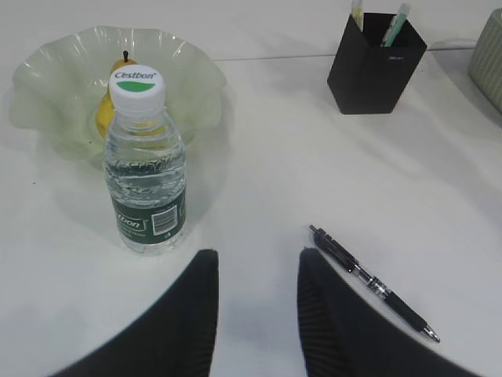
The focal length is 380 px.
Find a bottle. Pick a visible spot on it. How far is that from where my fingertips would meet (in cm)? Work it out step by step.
Where the fingertips would meet: at (259, 277), depth ≈ 12.0 cm
Bottle: at (145, 165), depth ≈ 26.0 cm
Forward = object depth - fingertip depth = 26.0 - 12.0 = 14.0 cm
Right of the fingertips ≈ -7.4 cm
Down from the fingertips ≈ -3.9 cm
Straight-line distance = √(forward² + right² + down²) = √(14.0² + (-7.4)² + (-3.9)²) = 16.3 cm
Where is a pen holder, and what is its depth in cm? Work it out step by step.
Location: (370, 75)
Edge pixels: (337, 53), (409, 78)
Apparent span = √((409 - 337)² + (78 - 53)²) = 76 px
Real span ≈ 9.5 cm
Depth = focal length × real span / apparent span = 380 × 9.5 / 76 = 47.5 cm
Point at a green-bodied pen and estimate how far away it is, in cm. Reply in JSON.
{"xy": [398, 20], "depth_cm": 47.8}
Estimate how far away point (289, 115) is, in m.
0.497
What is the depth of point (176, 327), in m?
0.076
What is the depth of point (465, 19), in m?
0.733
